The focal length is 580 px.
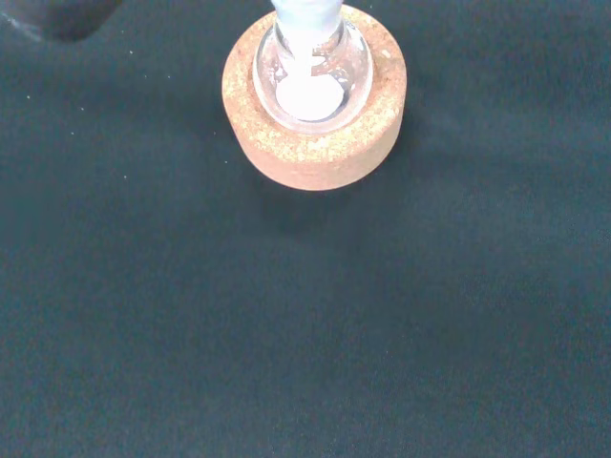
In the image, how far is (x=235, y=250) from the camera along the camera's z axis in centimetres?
25.7

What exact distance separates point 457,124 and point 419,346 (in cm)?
10.3

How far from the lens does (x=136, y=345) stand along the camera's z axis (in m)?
0.25

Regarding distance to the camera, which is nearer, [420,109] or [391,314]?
[391,314]

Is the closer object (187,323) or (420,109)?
(187,323)

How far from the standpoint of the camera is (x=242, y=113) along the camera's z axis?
24.8cm

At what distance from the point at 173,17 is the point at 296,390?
19.4 centimetres

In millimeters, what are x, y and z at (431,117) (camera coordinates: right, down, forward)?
(57, -52, 270)

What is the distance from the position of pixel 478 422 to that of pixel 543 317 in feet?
0.17

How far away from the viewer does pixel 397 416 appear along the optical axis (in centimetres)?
23.1

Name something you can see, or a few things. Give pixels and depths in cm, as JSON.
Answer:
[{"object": "flask", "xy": [312, 72], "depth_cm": 23.3}]

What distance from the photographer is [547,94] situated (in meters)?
0.27

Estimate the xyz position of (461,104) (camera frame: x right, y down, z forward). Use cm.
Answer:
(7.1, -5.8, 27.1)

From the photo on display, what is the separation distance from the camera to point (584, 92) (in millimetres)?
268

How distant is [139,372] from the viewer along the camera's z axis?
9.60 inches

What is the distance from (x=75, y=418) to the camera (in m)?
0.24

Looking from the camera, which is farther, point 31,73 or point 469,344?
point 31,73

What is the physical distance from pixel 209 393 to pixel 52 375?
67 millimetres
